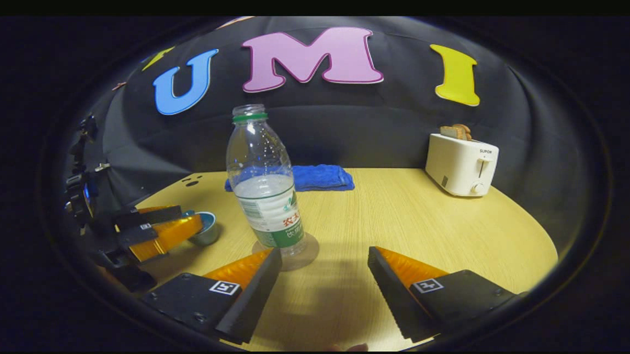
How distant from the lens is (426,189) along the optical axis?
39.4cm

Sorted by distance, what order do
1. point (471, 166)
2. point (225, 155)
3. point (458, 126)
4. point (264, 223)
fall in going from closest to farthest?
point (264, 223) < point (471, 166) < point (458, 126) < point (225, 155)

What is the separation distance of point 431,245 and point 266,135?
0.942ft

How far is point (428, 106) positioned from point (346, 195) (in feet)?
1.328

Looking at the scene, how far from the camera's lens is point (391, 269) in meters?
0.092

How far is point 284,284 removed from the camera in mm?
177

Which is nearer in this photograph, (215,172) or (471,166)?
(471,166)

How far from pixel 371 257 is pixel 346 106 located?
0.446 meters

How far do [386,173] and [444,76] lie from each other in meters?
0.430

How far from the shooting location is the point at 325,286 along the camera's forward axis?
0.172m

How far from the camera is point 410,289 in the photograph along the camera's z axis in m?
0.064

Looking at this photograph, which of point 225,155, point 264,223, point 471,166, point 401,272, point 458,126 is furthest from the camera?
point 225,155

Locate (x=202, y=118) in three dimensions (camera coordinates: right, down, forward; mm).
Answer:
(-382, -232, 471)

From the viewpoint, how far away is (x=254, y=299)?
6.9 cm

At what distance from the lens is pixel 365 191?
415 millimetres

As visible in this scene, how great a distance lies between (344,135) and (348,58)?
0.263m

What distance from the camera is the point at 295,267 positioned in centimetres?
20.4

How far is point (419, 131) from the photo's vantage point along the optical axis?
1.538 feet

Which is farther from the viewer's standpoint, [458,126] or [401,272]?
[458,126]

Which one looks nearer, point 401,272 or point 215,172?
point 401,272

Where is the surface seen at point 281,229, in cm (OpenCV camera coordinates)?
(-3.8, 6.5, 18.3)

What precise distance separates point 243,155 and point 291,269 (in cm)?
17.3

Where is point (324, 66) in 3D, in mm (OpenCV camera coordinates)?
(20, -337, 378)
